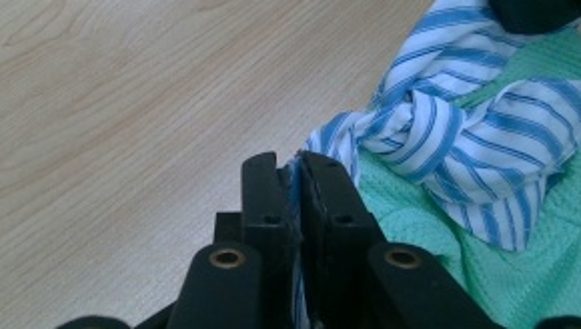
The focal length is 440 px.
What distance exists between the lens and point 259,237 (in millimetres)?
77

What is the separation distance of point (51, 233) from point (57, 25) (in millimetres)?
101

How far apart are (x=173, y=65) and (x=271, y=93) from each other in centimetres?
4.7

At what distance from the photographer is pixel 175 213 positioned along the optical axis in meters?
0.167

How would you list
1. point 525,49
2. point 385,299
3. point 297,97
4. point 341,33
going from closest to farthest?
point 385,299, point 525,49, point 297,97, point 341,33

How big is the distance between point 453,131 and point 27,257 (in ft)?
0.511

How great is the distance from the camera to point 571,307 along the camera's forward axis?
6.69 inches

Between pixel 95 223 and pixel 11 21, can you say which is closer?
pixel 95 223

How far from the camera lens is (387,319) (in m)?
0.063

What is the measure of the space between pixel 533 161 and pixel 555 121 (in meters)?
0.014

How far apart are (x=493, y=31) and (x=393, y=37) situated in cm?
8.6

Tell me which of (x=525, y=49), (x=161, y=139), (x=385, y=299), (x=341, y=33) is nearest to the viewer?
(x=385, y=299)

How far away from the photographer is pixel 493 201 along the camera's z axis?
162mm

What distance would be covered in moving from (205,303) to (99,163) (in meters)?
0.129

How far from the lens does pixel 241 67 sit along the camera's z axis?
7.88 inches

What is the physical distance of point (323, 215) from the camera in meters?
0.079

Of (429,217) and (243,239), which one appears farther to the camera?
(429,217)

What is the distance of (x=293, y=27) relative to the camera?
21.5cm

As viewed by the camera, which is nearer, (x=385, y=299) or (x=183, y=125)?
(x=385, y=299)

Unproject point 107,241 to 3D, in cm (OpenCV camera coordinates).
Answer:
(-6.9, 2.9, 15.7)

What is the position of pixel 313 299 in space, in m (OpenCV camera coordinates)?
(0.004, 0.026, 0.083)

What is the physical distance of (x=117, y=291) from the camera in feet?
0.495

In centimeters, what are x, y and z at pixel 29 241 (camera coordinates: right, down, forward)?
(-9.7, 2.9, 15.2)
